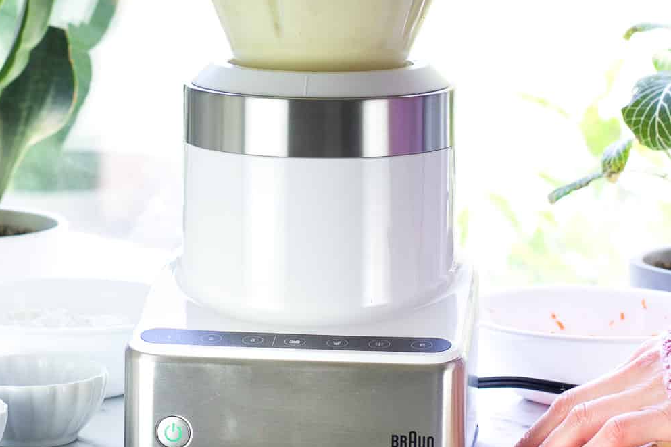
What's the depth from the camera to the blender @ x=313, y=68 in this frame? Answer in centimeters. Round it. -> roughly 103 centimeters
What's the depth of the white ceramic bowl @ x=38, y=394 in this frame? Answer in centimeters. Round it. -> roughly 104 centimeters
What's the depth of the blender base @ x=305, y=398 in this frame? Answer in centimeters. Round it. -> roughly 97 centimeters
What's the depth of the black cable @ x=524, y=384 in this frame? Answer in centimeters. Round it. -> roughly 113 centimeters
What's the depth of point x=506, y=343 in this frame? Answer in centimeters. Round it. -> roughly 114 centimeters
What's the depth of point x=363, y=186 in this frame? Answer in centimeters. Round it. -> roughly 100 centimeters
